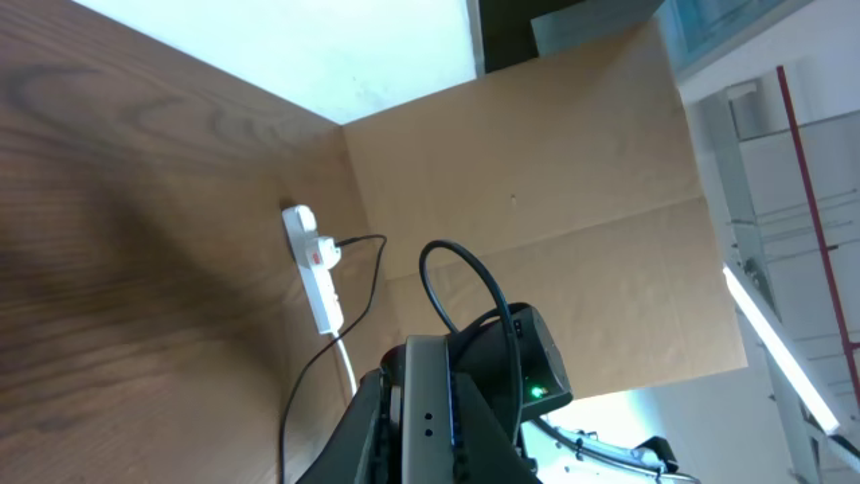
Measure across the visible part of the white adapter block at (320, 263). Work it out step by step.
True size ≈ 20.7 cm
Opposite edges: (302, 206), (340, 325)
Size in pixels = √((340 − 302)² + (325 − 206)²) = 125 px
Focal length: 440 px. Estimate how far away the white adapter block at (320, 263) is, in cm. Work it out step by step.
Distance from the camera = focal length × true size ÷ size in pixels = 440 × 20.7 ÷ 125 = 72.9 cm
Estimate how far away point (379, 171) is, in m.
1.115
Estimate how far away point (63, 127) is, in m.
0.359
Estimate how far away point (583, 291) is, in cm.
104.6
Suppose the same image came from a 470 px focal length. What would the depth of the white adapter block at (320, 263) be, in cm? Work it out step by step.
Distance from the camera = focal length × true size ÷ size in pixels = 470 × 20.7 ÷ 125 = 77.8 cm
